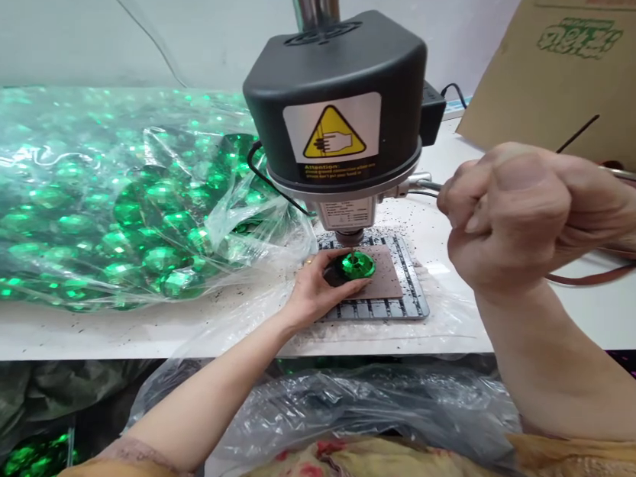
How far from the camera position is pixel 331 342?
0.333 m

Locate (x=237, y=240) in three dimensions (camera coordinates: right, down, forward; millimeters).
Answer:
(-121, 4, 350)

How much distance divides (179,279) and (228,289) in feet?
0.412

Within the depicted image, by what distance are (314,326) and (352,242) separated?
0.638ft

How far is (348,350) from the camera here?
32.3 cm

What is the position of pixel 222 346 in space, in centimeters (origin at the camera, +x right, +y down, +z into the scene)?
(-14.8, 22.0, 35.5)

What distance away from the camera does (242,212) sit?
1.018 ft

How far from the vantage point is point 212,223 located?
0.313m

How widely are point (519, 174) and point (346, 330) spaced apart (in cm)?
32.5

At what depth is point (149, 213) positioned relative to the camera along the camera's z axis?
14.46 inches

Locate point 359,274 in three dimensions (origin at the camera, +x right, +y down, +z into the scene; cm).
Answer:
(5.5, 6.5, 32.7)

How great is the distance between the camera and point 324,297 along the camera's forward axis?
302 mm

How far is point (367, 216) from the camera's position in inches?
7.66

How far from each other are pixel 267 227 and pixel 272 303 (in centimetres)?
17.8

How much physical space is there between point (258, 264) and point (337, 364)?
583 millimetres

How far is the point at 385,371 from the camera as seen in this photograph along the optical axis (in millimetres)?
398

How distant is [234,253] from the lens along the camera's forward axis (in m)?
0.340
